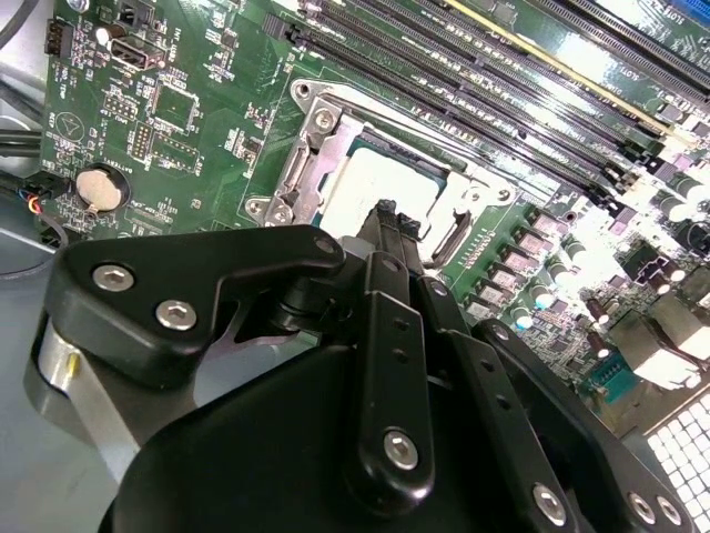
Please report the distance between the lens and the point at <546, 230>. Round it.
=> About 7 inches.
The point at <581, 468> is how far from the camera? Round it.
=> The camera is 3 inches from the point at <581, 468>.
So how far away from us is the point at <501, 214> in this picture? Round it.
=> The depth is 8 inches.
